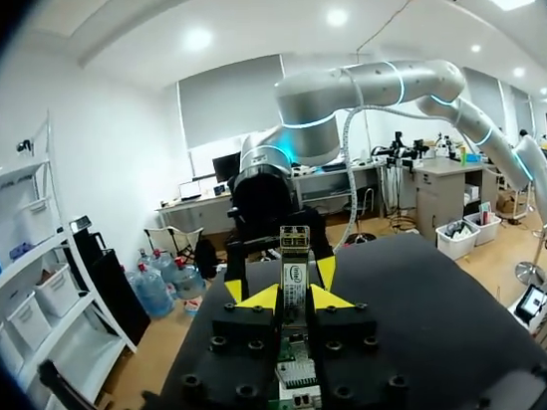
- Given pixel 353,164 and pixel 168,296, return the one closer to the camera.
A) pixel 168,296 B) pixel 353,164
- A
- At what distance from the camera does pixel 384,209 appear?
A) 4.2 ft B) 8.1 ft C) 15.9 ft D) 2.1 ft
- B
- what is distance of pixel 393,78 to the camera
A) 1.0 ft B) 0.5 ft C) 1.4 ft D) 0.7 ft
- A
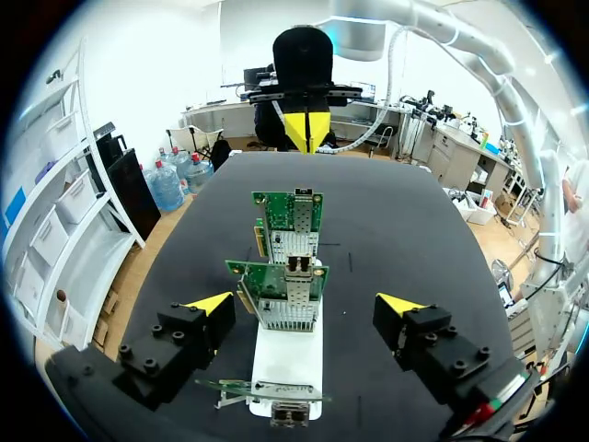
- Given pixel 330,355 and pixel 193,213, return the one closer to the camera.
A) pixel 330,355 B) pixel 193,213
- A
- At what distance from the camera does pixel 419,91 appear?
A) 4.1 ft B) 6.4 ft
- B
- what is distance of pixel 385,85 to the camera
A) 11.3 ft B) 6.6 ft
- B
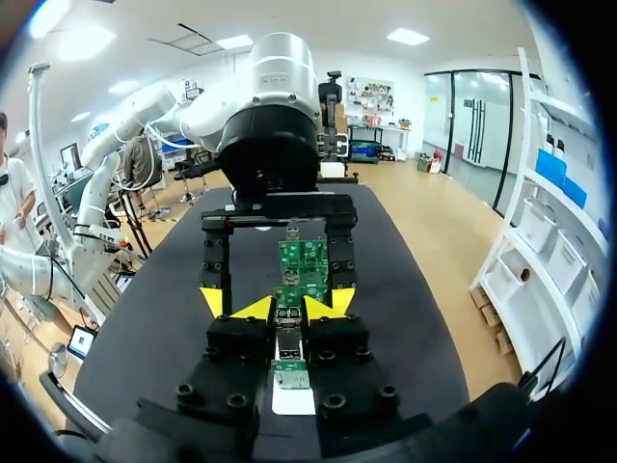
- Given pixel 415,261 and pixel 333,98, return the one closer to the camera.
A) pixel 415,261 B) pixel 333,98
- A
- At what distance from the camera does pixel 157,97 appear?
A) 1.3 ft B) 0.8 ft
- A
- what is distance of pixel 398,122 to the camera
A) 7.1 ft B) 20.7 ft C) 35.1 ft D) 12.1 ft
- D
